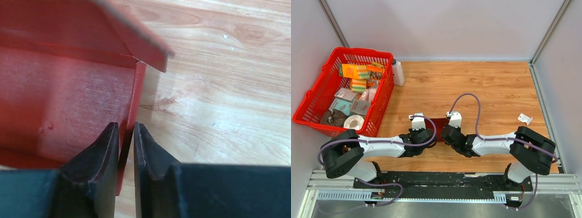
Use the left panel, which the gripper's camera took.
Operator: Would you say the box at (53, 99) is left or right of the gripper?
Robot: left
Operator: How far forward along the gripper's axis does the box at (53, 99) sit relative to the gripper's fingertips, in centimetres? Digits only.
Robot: 3
